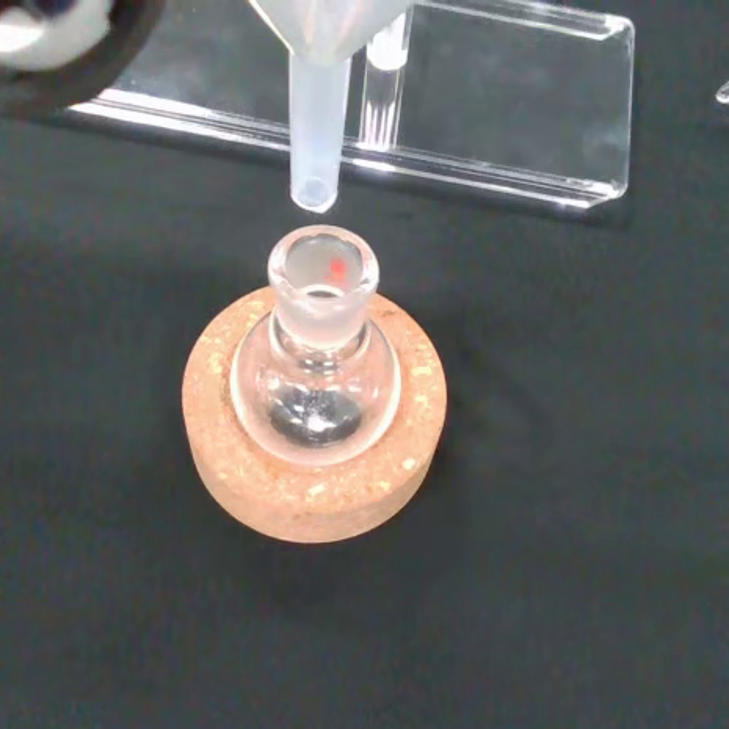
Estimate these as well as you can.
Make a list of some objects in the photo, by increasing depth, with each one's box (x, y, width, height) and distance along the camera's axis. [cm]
1. clear glass flask: [230, 226, 171, 241], 26.4 cm
2. round cork ring: [182, 288, 265, 254], 26.7 cm
3. clear plastic tray: [72, 0, 563, 209], 38.6 cm

